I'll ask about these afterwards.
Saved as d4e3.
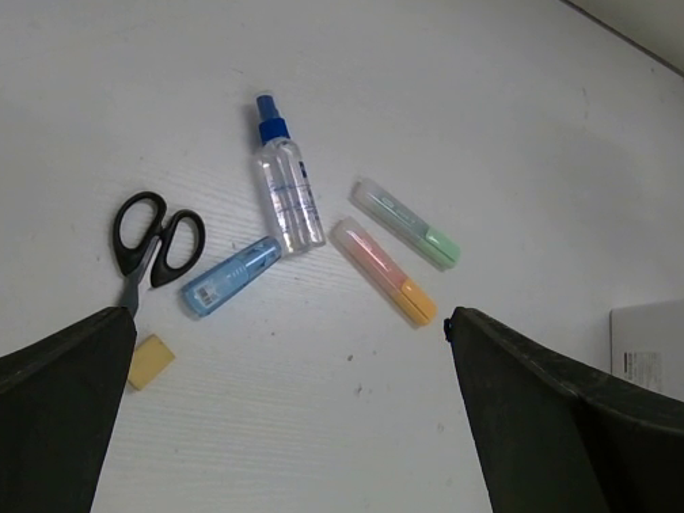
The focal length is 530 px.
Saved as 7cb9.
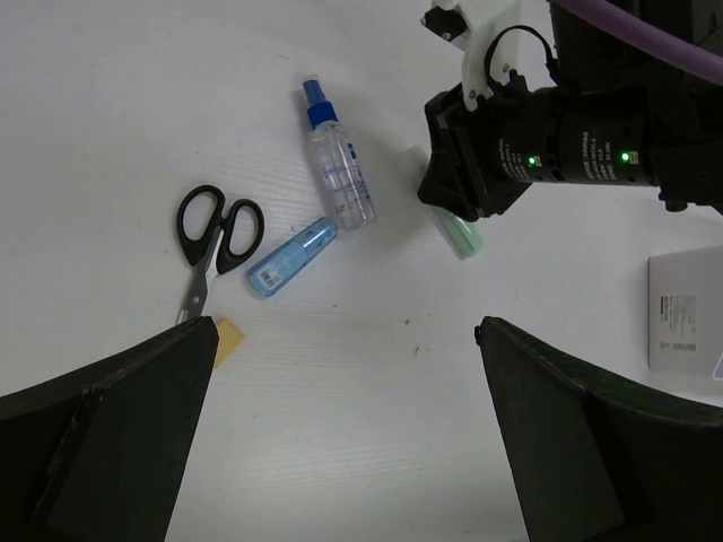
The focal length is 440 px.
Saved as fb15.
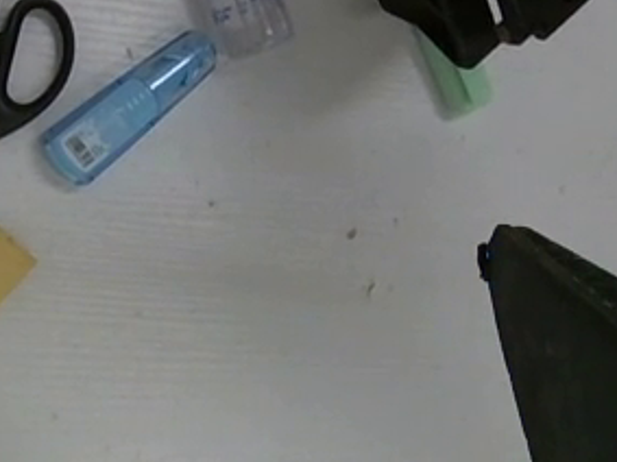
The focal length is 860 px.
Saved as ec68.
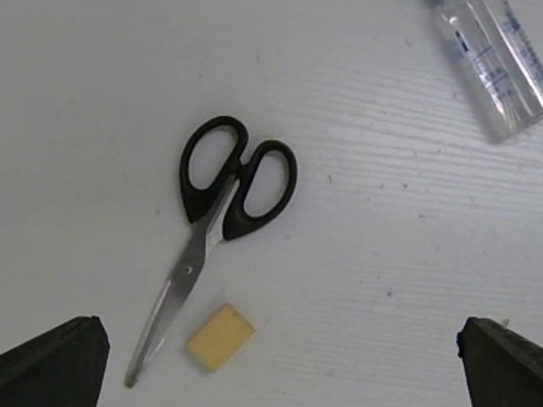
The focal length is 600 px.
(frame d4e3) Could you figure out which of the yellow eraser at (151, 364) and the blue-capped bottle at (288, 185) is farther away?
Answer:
The blue-capped bottle
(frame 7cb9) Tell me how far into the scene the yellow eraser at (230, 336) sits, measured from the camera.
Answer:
33 centimetres
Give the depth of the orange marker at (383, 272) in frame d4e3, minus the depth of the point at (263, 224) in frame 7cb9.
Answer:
10 centimetres
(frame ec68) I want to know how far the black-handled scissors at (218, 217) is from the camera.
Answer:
33 centimetres
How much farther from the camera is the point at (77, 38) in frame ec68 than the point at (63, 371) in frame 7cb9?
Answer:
6 centimetres
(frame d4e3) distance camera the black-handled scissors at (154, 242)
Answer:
36 centimetres
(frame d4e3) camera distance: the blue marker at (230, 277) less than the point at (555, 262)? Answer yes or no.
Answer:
Yes
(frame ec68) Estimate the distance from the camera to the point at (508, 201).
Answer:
34 centimetres
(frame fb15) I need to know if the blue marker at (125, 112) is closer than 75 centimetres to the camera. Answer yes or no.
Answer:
Yes
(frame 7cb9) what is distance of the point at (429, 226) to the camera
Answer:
42 centimetres
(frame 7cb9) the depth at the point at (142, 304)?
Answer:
31 centimetres
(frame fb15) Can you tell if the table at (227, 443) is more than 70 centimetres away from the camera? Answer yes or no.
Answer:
No
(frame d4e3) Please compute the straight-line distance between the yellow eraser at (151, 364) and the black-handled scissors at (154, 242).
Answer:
8 centimetres
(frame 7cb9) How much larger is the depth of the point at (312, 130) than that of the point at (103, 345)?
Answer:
6 centimetres
